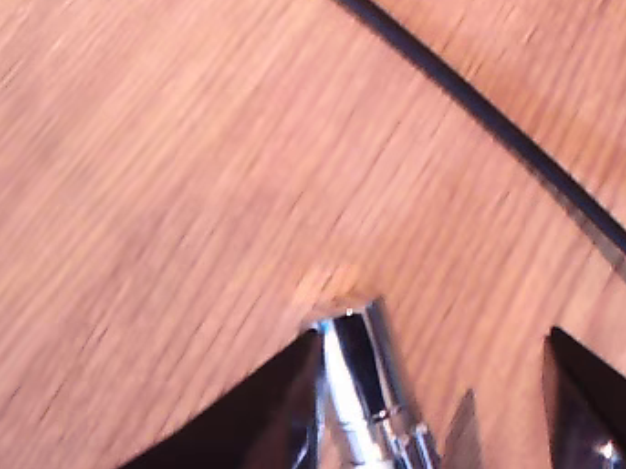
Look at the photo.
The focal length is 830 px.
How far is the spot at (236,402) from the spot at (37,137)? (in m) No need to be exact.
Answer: 0.08 m
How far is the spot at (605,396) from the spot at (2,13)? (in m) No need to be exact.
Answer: 0.13 m
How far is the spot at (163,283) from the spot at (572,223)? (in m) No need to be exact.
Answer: 0.09 m
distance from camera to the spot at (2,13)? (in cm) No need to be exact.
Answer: 16 cm
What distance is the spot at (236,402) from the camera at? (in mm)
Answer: 107 mm
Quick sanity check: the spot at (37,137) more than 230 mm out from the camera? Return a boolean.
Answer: false
